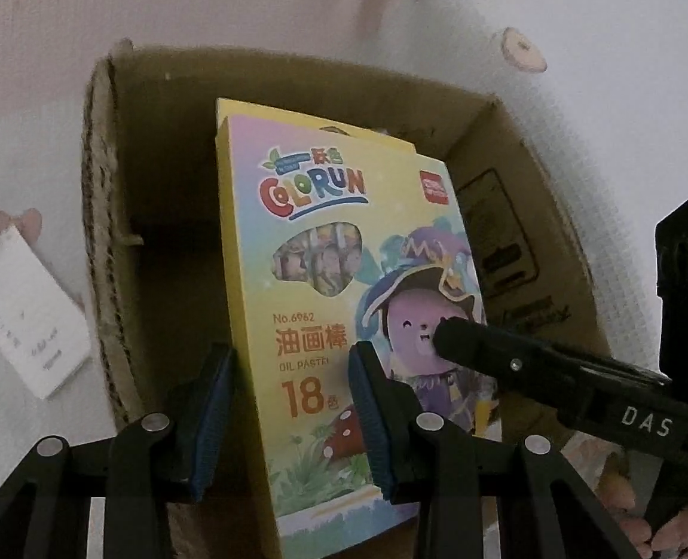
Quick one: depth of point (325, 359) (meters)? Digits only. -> 0.121
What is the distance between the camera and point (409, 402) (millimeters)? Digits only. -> 92
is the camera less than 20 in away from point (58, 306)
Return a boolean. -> true
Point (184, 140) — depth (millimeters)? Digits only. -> 174
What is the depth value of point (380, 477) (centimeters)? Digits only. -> 7.6
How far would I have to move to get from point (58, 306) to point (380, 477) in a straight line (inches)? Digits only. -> 10.6
